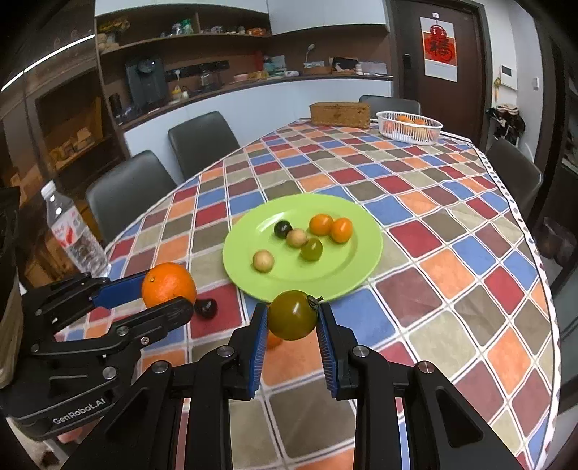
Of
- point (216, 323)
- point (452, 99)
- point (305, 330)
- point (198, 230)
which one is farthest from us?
point (452, 99)

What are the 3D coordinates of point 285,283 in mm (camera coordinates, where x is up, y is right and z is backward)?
(-39, -7, -257)

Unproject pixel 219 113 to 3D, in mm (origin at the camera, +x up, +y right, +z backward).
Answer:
(764, -412, -1040)

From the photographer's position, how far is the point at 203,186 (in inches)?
20.88

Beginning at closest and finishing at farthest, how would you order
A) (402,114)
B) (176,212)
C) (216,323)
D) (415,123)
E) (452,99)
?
(216,323), (176,212), (415,123), (402,114), (452,99)

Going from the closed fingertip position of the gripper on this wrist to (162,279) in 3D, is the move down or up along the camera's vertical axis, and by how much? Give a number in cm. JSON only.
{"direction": "up", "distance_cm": 1.8}

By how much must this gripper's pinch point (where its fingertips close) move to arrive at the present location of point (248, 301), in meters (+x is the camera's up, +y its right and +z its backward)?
(-0.025, -0.053, -0.128)

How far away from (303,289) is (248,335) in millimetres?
159

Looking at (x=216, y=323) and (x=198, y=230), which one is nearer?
(x=216, y=323)

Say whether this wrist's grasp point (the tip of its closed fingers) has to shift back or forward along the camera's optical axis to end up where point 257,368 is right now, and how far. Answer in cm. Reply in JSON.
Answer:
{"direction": "back", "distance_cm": 5.4}

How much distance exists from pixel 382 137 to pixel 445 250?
0.564 meters

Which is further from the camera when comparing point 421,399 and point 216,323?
point 216,323

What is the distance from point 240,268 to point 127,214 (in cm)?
73.4

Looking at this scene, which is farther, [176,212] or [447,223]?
[176,212]

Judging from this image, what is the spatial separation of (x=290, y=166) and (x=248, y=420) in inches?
20.68

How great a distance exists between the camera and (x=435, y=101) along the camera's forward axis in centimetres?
144.5

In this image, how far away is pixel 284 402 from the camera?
0.168 metres

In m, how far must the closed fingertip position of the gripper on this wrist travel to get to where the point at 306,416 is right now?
0.114

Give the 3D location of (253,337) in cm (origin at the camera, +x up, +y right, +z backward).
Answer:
(-3.6, -1.6, -8.7)

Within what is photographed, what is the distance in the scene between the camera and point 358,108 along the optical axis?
735mm

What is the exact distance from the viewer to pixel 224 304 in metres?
0.258

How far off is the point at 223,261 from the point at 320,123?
2.621 feet

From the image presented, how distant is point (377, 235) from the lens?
0.284 metres

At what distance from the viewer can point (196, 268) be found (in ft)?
1.018

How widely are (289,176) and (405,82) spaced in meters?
2.044

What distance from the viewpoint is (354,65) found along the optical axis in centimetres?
141.0

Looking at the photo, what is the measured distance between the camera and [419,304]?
0.220 meters
